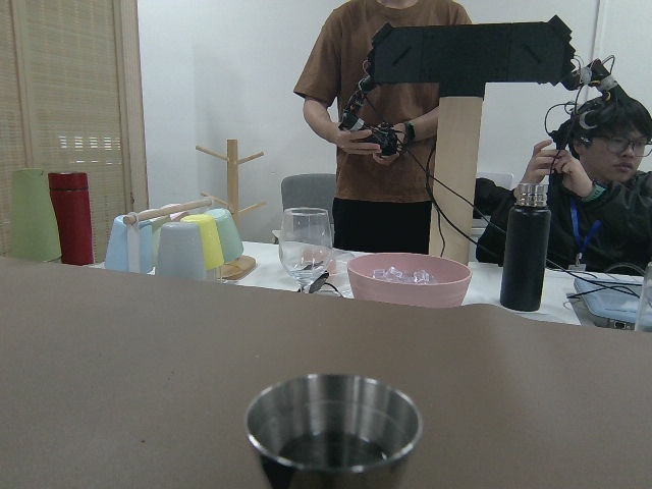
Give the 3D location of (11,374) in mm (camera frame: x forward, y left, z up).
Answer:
(375, 250, -101)

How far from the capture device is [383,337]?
466mm

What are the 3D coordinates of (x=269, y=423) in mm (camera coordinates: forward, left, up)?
(135, 16, -50)

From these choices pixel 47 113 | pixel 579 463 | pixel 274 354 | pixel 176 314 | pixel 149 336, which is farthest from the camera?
pixel 47 113

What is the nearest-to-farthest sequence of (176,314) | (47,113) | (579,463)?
(579,463) < (176,314) < (47,113)

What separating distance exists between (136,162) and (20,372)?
178.0 centimetres

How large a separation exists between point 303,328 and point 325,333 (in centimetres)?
2.5

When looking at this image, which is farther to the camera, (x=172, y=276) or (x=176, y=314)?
(x=172, y=276)

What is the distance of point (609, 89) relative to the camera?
1038mm

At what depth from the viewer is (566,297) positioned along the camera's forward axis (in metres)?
0.939

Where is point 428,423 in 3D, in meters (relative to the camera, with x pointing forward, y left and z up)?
(0.326, -0.070, -0.121)

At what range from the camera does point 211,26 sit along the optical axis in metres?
2.583

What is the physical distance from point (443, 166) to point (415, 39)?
0.294 metres

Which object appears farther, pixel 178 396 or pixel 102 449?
pixel 178 396

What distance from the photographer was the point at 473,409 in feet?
1.131

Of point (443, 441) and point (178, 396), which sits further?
point (178, 396)

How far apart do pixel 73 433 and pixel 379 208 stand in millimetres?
1274

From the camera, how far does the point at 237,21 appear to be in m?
2.543

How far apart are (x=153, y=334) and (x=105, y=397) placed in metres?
0.118

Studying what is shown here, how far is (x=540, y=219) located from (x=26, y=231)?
0.857 m

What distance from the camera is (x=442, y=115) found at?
108.7 centimetres

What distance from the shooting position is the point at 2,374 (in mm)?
374

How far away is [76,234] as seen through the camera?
2.809 ft
